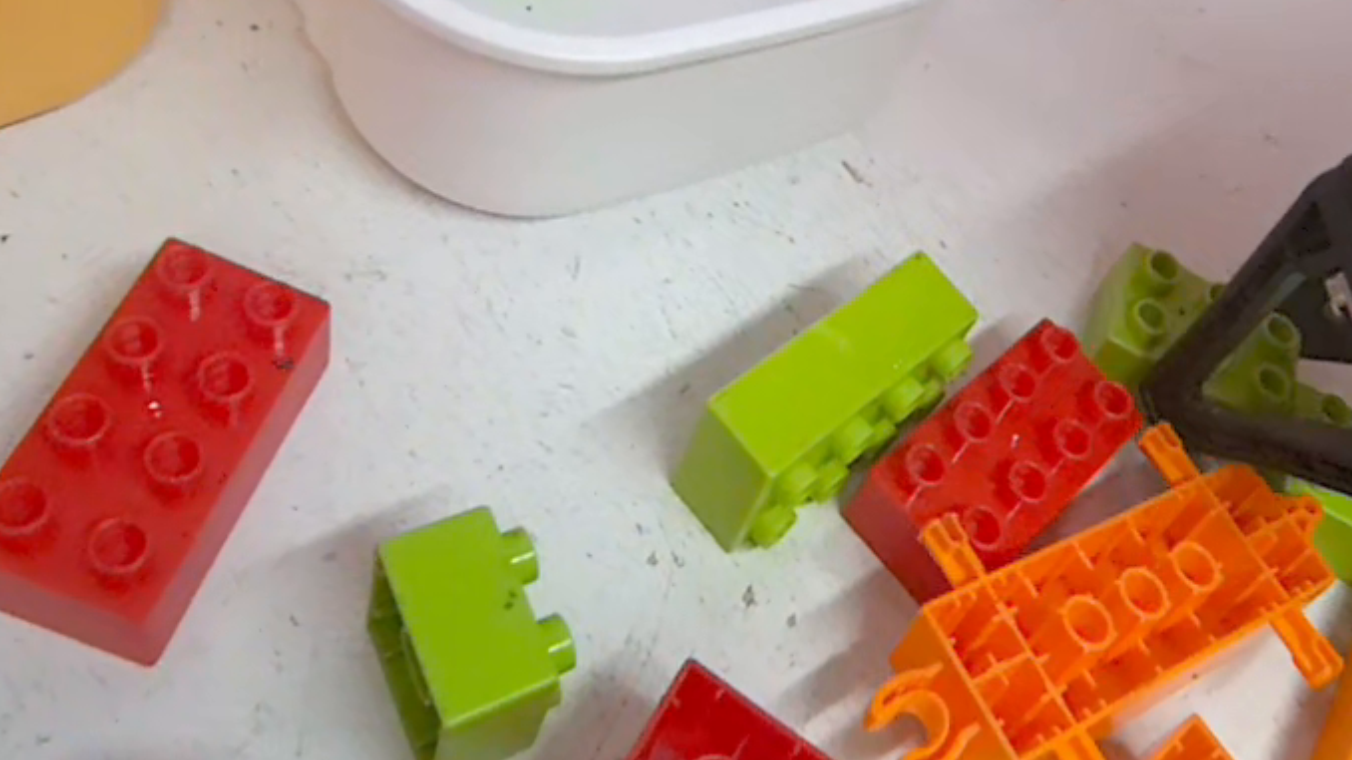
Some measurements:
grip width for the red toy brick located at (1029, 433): 0.031 m.
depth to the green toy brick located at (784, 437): 0.254 m.
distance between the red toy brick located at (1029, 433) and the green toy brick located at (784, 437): 0.062 m.
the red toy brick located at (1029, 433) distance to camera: 0.289 m.
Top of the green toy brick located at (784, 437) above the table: 0.031 m.
